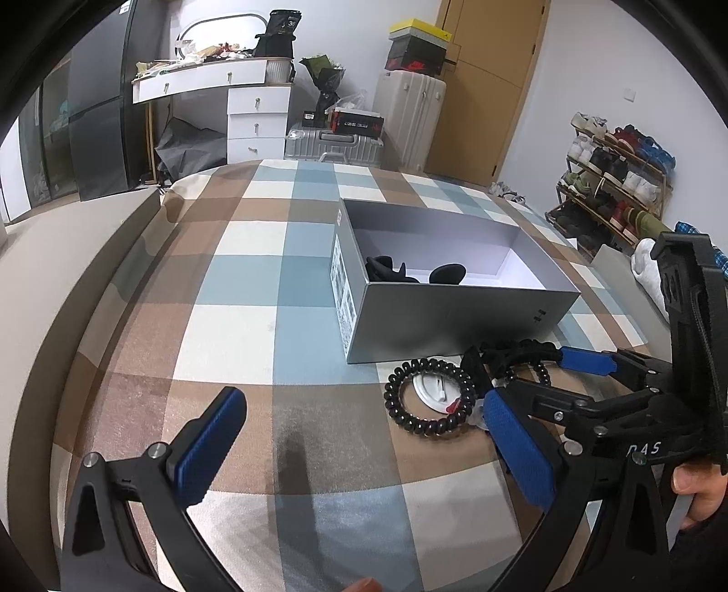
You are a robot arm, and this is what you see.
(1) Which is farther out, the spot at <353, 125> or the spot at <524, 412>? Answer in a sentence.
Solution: Of the spot at <353, 125> and the spot at <524, 412>, the more distant from the viewpoint is the spot at <353, 125>.
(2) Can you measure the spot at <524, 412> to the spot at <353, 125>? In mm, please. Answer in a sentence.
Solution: The actual distance between the spot at <524, 412> and the spot at <353, 125> is close to 1398 mm.
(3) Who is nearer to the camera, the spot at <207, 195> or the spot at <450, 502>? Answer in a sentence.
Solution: Of the spot at <207, 195> and the spot at <450, 502>, the lower depth value goes to the spot at <450, 502>.
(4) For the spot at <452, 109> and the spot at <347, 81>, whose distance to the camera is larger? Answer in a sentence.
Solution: Between the spot at <452, 109> and the spot at <347, 81>, the object deeper in the scene is the spot at <452, 109>.
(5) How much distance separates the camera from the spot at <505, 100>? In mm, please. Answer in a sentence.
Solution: The spot at <505, 100> is at a depth of 1579 mm.
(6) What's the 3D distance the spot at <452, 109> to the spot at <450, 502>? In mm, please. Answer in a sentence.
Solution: The segment joining the spot at <452, 109> and the spot at <450, 502> has a length of 2320 mm.
